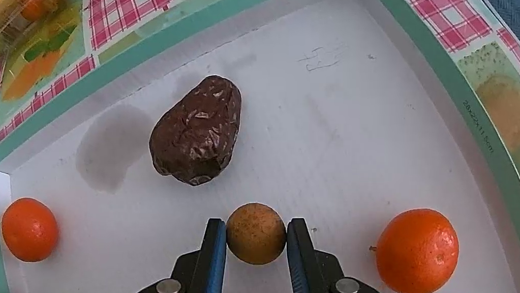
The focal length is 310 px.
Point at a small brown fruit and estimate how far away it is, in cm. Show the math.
Location: (255, 232)
Endpoints: (254, 203), (258, 265)
Size in the image = sqrt((258 - 254)^2 + (265 - 203)^2) = 62 px
Physical size ≈ 2.6 cm
Depth = focal length * physical size / size in the image = 310 * 2.6 / 62 = 13.0 cm
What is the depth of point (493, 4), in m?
0.151
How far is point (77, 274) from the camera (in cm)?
15.7
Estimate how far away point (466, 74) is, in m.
0.145
